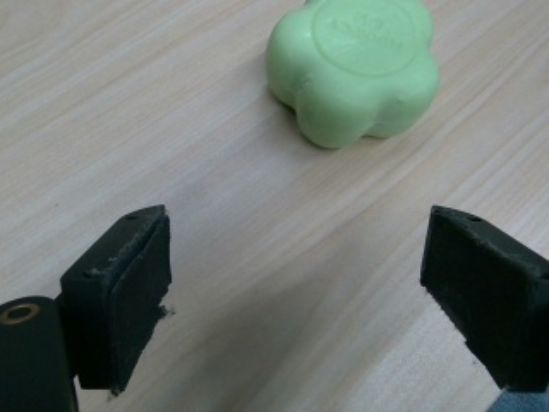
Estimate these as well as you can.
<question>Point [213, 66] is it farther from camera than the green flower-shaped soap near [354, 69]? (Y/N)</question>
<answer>Y</answer>
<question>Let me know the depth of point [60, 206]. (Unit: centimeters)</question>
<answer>14.0 cm</answer>
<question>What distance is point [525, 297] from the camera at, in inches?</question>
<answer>2.6 in</answer>
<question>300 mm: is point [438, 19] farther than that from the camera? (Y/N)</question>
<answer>N</answer>
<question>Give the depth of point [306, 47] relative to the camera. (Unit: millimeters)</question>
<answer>130 mm</answer>
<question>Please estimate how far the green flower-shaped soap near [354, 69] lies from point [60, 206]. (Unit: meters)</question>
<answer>0.119 m</answer>
